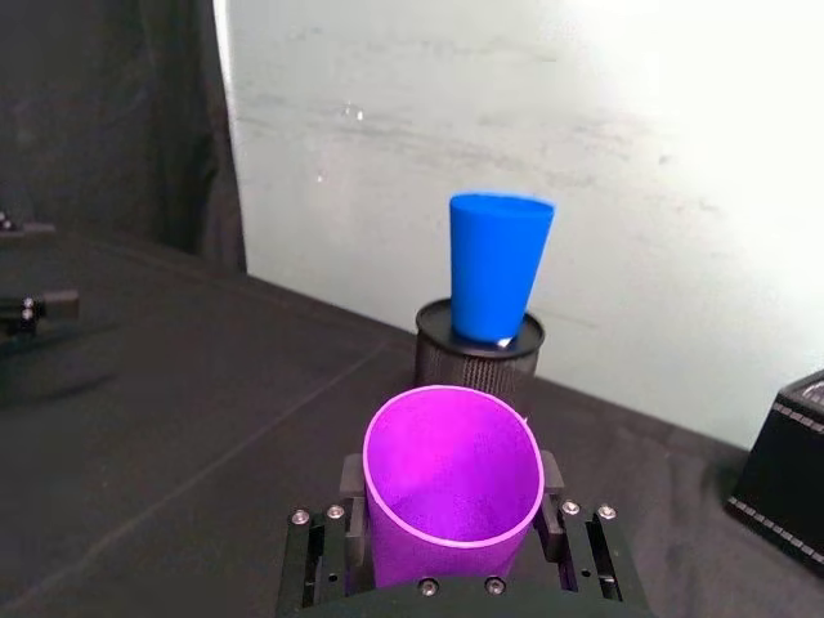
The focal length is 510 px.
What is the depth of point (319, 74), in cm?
82.1
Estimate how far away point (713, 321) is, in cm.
61.2
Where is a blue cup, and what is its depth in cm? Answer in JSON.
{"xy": [498, 232], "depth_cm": 27.9}
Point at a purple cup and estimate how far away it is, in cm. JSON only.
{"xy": [453, 469], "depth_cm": 17.5}
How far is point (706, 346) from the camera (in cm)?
62.8
